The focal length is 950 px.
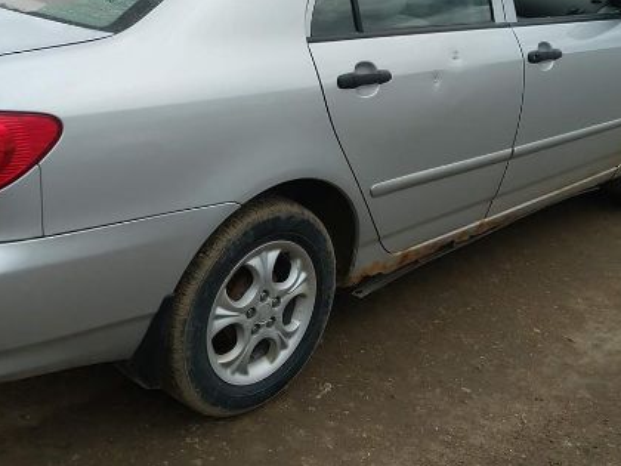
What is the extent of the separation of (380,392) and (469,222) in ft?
2.70

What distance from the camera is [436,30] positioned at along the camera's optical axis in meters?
3.27

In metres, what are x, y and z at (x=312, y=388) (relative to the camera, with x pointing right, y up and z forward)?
(0.01, -0.52, 3.26)

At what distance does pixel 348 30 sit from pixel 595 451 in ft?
4.96

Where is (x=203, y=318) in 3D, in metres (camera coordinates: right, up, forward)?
(-0.31, -0.24, 2.72)

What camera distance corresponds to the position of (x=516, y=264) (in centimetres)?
432

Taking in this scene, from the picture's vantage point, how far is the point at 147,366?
2.75 metres

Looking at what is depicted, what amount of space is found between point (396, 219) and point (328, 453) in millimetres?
837

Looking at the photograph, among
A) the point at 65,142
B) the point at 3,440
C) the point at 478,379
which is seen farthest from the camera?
the point at 478,379

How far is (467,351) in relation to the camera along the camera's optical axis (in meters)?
3.56

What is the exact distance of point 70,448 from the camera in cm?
284

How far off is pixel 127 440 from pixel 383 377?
0.92 meters

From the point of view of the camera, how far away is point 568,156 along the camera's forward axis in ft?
13.3

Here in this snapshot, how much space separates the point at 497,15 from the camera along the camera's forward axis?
3.54 meters

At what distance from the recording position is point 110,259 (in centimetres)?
241

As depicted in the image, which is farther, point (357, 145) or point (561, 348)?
point (561, 348)

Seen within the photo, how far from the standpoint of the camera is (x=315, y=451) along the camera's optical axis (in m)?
2.93

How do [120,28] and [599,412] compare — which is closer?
[120,28]

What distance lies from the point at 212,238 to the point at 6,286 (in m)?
0.63

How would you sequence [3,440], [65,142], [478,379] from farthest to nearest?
[478,379]
[3,440]
[65,142]

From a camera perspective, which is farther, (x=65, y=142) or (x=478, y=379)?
(x=478, y=379)

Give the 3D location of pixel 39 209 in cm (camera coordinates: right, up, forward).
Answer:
(-65, 6, 226)

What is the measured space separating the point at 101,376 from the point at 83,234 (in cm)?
101
